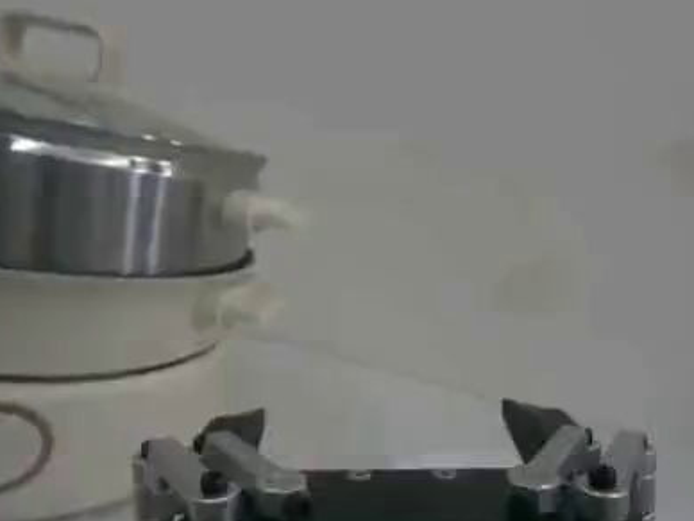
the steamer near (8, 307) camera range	11.3 inches.
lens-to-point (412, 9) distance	25.6 inches.
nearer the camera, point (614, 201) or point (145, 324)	Point (145, 324).
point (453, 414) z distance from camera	23.9 inches.
